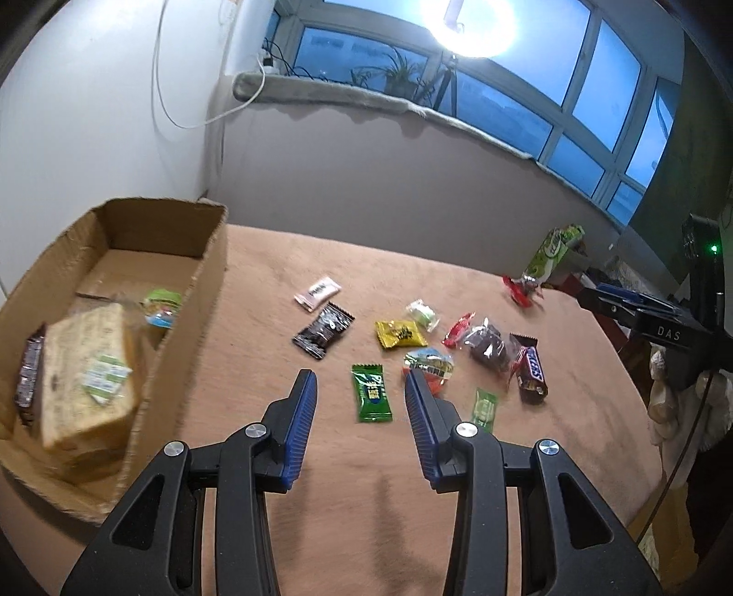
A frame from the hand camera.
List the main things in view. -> Wrapped snacks, an open box, gripper fingers, a bright lamp, windows
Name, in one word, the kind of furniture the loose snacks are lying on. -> Table
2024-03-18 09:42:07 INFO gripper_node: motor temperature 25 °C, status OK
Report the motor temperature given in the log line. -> The motor temperature is 25 °C.
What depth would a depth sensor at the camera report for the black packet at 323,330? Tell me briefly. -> Estimated at 0.226 metres.
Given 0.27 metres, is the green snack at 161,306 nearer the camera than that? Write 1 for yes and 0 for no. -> 1
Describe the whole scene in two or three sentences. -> Small wrapped snacks in various colours are scattered over a brownish surface, with an open cardboard box holding more packaged food on the left. Two dark gripper fingers with blue tips reach in from the bottom. Behind, there is a pale wall, a row of windows and a bright lamp.
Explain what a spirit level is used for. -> A spirit level is used to check whether a surface is perfectly horizontal or vertical.
